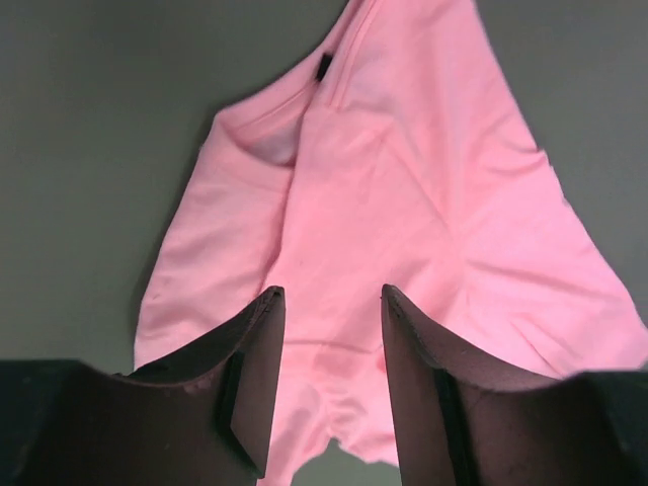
what depth is the spot at column 14, row 250 at
(Unit: cm) Roughly is fine.
20 centimetres
what depth is the spot at column 193, row 425 at
(Unit: cm) Roughly is fine.
6 centimetres
what depth is the spot at column 113, row 198 at
(Unit: cm) Roughly is fine.
21 centimetres
what depth is the spot at column 587, row 275 at
(Unit: cm) Roughly is fine.
40 centimetres
what depth is the spot at column 323, row 124 at
(Unit: cm) Roughly is fine.
23 centimetres
what depth is the spot at column 225, row 134 at
(Unit: cm) Roughly is fine.
21 centimetres
What distance separates the spot at column 313, row 282 from the spot at column 193, row 425 in cm? Roughly is fine.
21 centimetres
